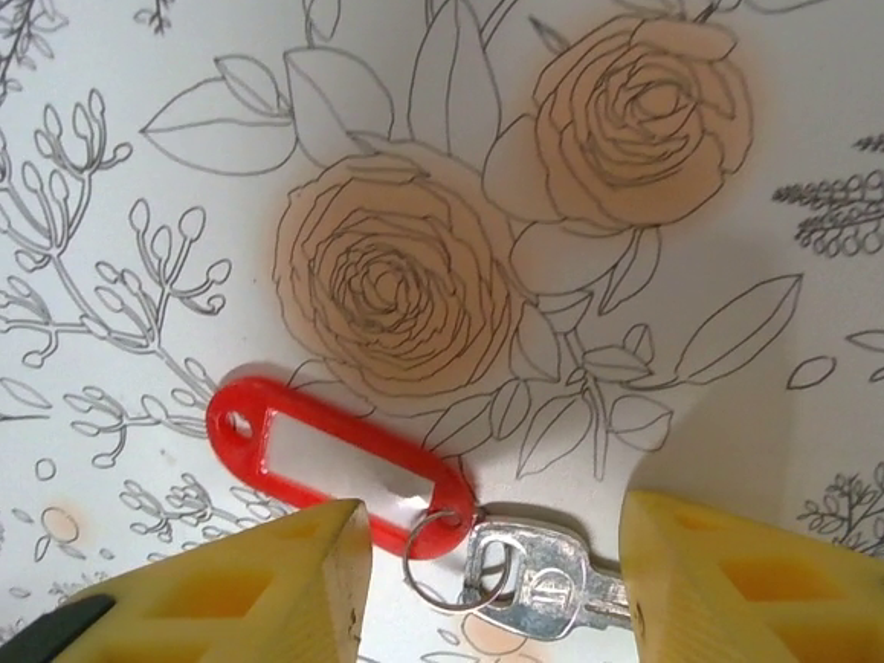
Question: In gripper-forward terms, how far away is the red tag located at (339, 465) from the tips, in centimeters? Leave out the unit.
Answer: 1.1

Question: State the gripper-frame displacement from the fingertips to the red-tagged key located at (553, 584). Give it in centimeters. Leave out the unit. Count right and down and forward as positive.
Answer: [+1.0, +1.5, +0.0]

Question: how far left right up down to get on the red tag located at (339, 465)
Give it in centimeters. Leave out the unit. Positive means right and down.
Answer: [-2.7, -0.2]

